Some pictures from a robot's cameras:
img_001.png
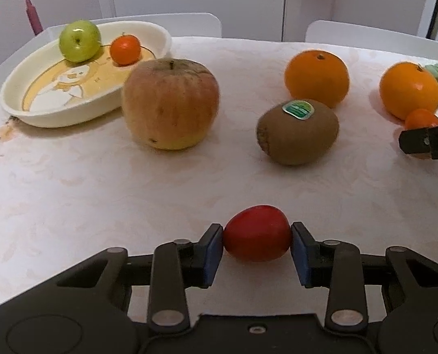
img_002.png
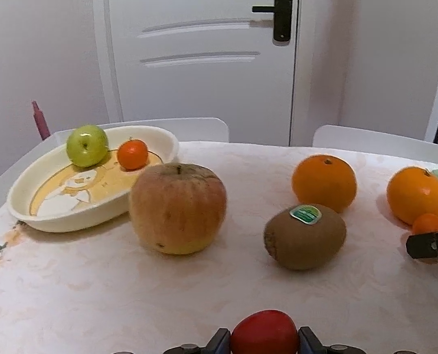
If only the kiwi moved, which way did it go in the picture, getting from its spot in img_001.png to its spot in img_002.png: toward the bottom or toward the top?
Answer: toward the bottom
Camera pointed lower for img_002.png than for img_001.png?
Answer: no
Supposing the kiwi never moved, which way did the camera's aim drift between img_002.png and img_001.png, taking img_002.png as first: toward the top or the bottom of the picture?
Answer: the bottom
